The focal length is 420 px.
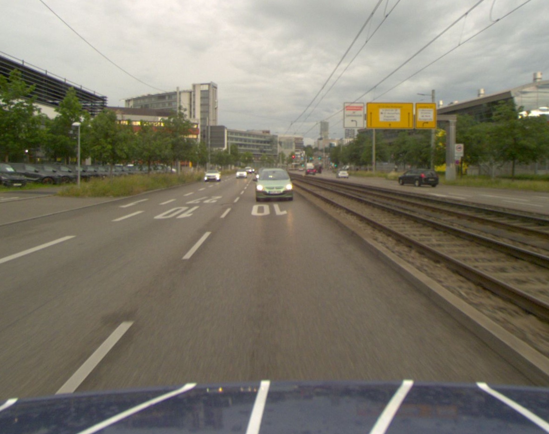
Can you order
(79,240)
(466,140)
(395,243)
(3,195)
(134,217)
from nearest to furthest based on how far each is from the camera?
(395,243), (79,240), (134,217), (3,195), (466,140)

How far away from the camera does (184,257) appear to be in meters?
8.19

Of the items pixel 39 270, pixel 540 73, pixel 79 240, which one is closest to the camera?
pixel 39 270

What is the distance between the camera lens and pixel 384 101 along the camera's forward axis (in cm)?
4339

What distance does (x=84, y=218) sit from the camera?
15460mm

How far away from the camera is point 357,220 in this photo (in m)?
12.5

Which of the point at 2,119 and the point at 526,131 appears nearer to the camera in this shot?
the point at 2,119

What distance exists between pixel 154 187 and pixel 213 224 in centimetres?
1971

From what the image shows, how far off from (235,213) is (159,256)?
7.32 meters

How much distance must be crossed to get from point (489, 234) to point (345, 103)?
3573 centimetres

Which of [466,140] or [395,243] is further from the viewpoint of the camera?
[466,140]

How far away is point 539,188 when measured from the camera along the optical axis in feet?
107

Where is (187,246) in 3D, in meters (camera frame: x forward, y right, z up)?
(9.20, -1.90, -0.62)

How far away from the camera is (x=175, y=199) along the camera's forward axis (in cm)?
2340

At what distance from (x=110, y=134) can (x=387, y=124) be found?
29.1 metres

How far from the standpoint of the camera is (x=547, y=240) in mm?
9036

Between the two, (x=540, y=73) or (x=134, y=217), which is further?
(x=540, y=73)

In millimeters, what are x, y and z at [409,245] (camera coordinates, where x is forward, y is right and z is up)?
(8241, 2567, -510)

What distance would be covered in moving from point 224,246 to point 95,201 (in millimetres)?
15581

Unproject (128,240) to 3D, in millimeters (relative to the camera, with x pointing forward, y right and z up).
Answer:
(10165, -3517, -544)

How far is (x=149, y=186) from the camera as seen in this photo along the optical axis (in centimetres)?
3039

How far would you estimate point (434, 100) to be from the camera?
51.6 m

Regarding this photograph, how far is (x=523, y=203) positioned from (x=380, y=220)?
10151 mm
